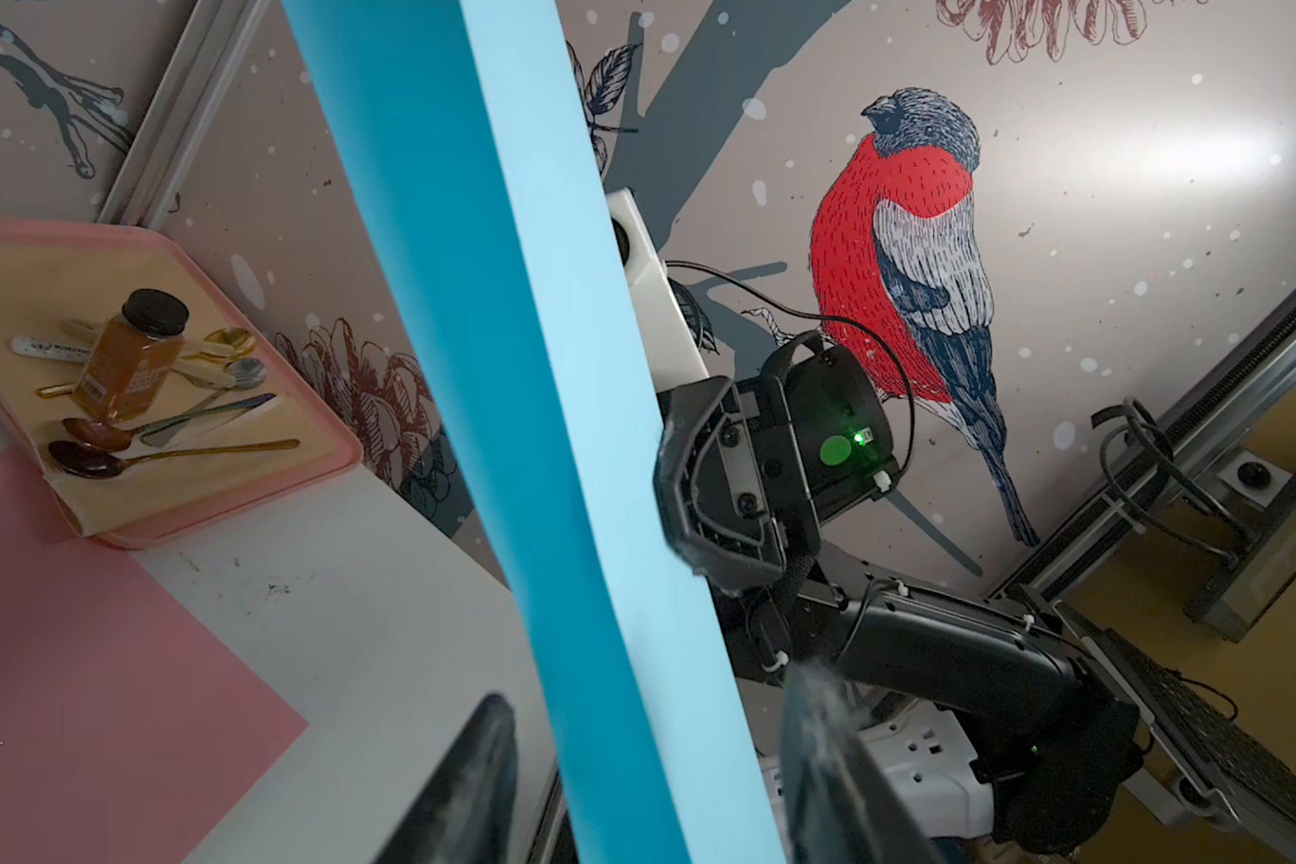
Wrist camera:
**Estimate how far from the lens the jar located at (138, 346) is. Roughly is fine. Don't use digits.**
Fifty-one centimetres

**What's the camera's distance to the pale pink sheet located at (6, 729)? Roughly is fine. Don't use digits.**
Thirty-six centimetres

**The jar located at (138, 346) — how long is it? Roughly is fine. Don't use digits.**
Eleven centimetres

